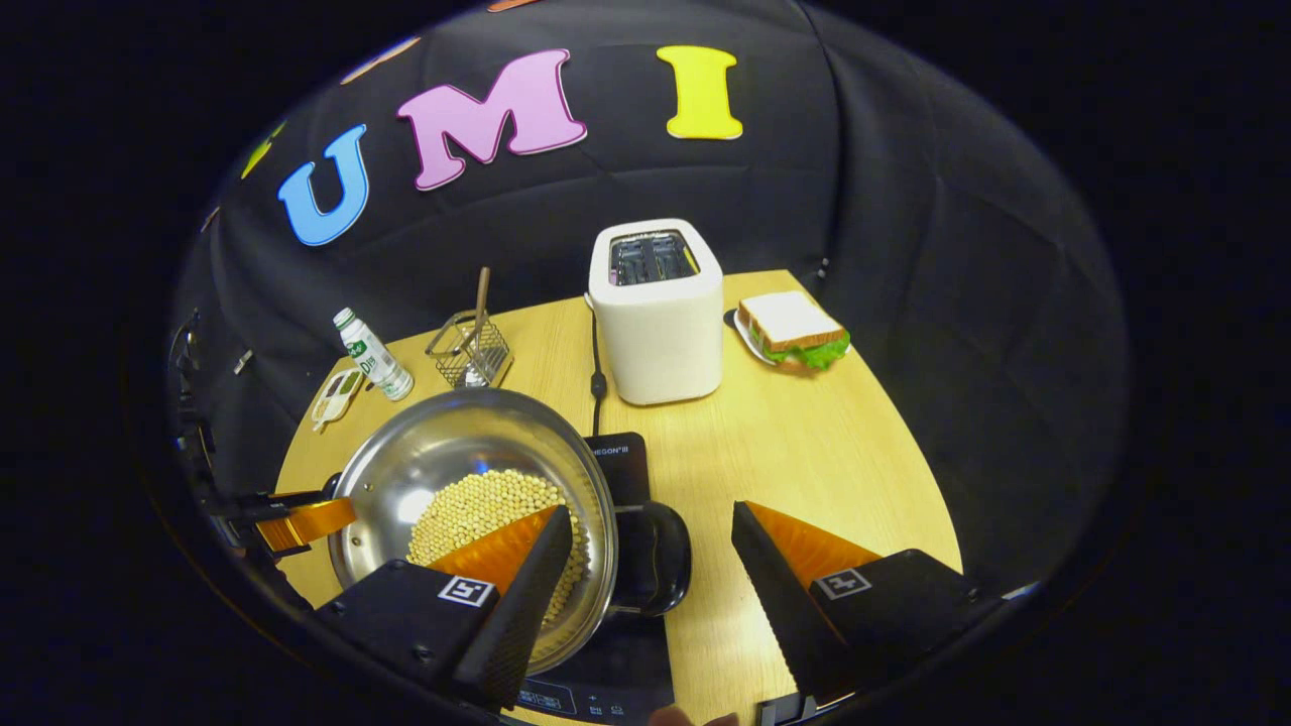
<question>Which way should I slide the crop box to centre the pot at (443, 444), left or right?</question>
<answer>left</answer>
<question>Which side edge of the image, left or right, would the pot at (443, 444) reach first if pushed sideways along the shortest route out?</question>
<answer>left</answer>
